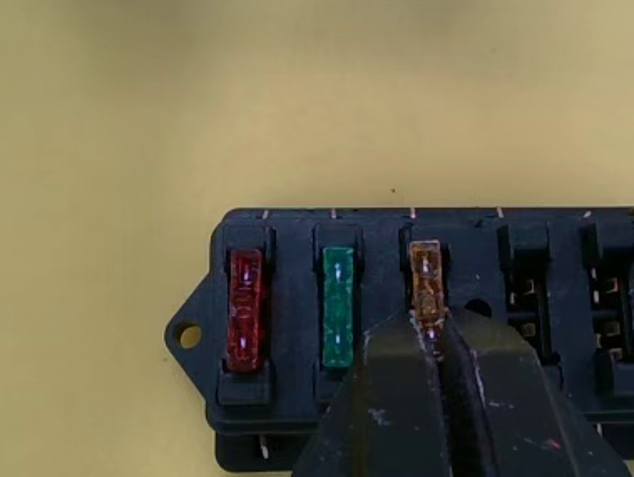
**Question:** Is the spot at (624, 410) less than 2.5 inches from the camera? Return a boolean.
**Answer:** False

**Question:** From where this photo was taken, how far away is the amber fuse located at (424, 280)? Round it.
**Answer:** Somewhere near 4 inches.

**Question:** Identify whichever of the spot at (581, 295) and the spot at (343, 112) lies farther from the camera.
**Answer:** That would be the spot at (343, 112).

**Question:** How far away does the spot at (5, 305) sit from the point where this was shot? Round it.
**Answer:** Its depth is about 5 inches.

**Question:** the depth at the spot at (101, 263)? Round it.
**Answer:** Estimated at 6 inches.

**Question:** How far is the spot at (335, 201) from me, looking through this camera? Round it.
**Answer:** The depth is 6 inches.

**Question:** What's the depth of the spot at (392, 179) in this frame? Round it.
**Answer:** Close to 6 inches.

